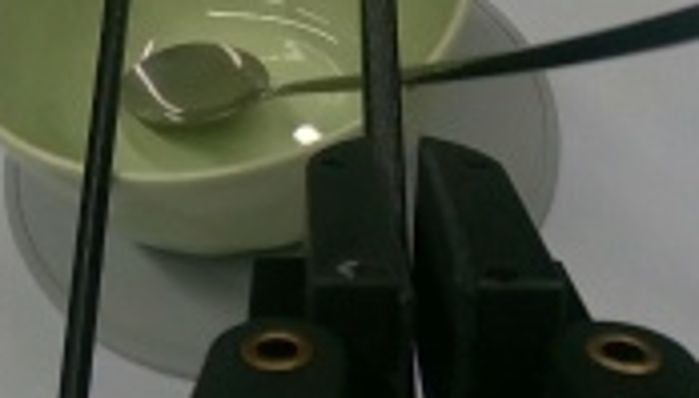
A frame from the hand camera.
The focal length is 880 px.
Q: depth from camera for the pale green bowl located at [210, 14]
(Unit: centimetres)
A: 25.9 centimetres.
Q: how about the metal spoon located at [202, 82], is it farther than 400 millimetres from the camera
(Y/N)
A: N.
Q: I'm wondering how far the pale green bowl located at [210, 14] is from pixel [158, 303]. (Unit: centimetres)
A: 9.0 centimetres.
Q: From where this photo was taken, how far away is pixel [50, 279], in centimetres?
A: 23.0 centimetres.
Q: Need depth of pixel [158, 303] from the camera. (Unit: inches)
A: 8.8 inches.
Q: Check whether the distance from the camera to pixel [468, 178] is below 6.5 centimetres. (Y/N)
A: N.
